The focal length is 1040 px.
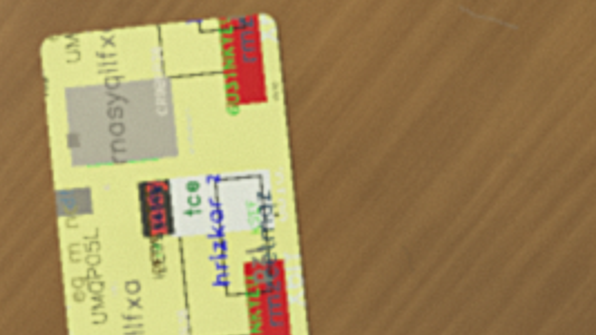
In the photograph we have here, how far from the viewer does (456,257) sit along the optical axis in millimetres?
244

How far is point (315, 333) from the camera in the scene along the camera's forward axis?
0.24 metres

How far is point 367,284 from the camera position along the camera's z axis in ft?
0.80

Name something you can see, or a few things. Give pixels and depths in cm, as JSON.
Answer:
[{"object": "card", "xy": [177, 213], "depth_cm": 23.7}]

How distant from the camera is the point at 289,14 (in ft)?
0.78

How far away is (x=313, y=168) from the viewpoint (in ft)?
0.79

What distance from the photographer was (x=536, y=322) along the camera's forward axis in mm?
246
